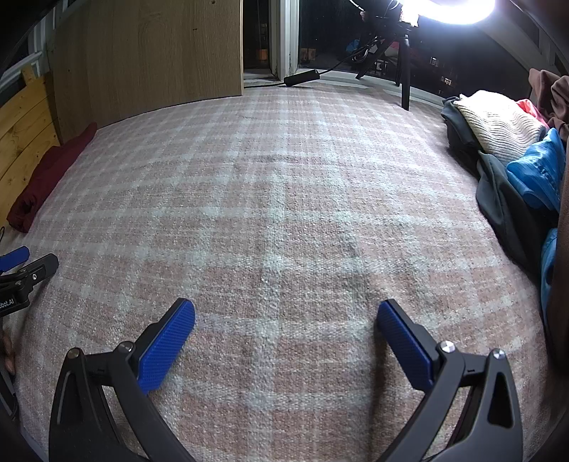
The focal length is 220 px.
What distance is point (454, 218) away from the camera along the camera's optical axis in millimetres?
148

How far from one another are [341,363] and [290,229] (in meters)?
0.09

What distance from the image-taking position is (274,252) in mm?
135

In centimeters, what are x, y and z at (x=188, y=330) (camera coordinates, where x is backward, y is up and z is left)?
(-9.8, -4.8, 4.9)

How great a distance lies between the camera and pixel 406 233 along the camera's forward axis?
140 mm

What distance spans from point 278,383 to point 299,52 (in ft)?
1.75

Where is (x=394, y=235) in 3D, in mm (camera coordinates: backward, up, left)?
(-140, 1, -80)

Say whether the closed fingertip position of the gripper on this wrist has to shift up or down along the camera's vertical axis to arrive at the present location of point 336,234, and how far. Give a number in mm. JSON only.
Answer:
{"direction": "up", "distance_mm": 38}

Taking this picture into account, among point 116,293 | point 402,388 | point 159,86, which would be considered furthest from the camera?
point 159,86

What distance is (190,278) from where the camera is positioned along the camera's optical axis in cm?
12.5

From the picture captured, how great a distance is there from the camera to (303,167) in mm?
186

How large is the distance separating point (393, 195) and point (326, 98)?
0.823ft

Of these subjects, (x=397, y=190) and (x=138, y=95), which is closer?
(x=397, y=190)

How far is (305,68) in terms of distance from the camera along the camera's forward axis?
374 mm

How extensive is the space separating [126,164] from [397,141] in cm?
34.2

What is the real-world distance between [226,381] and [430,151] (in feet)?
1.03

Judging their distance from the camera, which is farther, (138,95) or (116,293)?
(138,95)

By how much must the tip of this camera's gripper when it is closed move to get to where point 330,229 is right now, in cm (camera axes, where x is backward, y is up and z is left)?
(-1.5, 4.2, -3.2)

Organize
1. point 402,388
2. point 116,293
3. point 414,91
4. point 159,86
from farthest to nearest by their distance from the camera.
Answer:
point 414,91 > point 159,86 > point 116,293 > point 402,388

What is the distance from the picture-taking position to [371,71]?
0.35m

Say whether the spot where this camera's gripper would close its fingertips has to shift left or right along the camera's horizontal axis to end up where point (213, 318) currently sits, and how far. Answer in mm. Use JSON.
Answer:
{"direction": "left", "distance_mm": 39}

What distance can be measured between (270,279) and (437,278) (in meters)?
0.11

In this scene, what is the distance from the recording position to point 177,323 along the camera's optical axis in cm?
8.7

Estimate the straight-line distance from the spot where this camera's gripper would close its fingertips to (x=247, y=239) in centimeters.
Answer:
4.4

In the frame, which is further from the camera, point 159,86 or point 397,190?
point 159,86

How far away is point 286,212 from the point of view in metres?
0.15

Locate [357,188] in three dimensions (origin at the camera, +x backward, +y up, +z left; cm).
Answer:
(-16.9, 4.1, -6.2)
